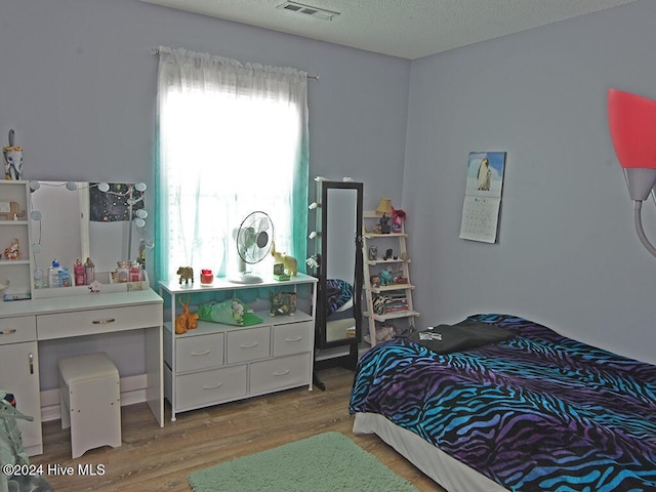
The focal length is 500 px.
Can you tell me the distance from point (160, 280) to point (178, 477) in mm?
1271

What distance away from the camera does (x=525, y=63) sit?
3.36 meters

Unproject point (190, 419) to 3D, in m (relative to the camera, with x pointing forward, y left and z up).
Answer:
(3.16, 0.87, -1.09)

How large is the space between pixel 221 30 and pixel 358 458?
283 centimetres

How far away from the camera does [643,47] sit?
2.73 m

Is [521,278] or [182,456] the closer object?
[182,456]

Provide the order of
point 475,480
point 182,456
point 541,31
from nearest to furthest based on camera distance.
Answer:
point 475,480 → point 182,456 → point 541,31

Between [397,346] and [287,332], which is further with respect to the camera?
[287,332]

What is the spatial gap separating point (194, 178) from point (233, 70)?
786 mm

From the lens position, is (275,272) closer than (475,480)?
No

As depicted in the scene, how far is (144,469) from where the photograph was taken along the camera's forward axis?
260 cm

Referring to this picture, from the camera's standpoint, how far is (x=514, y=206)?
3473 millimetres

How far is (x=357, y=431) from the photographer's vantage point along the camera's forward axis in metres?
3.03

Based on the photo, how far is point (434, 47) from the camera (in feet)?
12.7

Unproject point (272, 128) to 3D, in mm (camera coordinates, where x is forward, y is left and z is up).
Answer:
(3594, 399, 839)

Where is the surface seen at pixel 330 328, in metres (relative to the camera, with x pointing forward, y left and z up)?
(3.88, -0.02, -0.64)

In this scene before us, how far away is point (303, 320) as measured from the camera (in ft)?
11.8

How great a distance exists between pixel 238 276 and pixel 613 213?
7.86ft

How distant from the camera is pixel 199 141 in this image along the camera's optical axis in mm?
3334

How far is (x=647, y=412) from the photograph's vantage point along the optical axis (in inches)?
92.7

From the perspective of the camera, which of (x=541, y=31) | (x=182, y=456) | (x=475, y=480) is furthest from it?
(x=541, y=31)

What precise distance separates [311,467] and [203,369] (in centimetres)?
99

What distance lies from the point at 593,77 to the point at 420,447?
2346mm
